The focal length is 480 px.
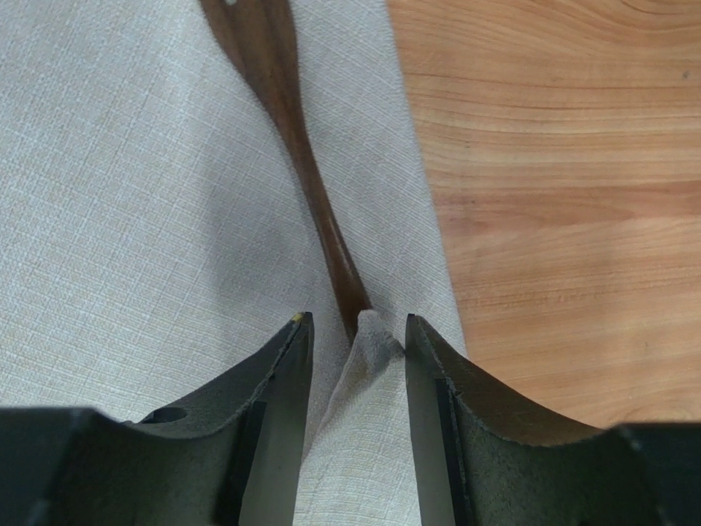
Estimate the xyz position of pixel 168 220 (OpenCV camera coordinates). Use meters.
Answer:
(-0.055, -0.013, 0.146)

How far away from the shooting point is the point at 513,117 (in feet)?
0.530

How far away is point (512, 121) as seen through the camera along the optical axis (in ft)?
0.531

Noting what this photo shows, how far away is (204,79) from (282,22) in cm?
2.9

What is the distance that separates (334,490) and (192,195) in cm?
11.5

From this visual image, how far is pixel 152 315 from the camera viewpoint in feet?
0.493

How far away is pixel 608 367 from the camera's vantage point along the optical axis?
0.190 metres

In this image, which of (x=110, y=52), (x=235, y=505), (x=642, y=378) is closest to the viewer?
(x=235, y=505)

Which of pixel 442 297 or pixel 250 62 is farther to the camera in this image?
pixel 442 297

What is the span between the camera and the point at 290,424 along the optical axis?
0.102 m

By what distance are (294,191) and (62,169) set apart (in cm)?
6.7

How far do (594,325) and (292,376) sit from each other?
136 mm

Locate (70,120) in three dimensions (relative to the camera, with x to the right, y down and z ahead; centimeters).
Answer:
(-7.9, -4.0, 13.5)

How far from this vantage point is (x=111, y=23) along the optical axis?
0.132 metres

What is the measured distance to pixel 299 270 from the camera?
155 mm

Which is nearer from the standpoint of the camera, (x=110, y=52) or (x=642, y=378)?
(x=110, y=52)

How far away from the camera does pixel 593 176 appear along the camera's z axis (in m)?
0.172
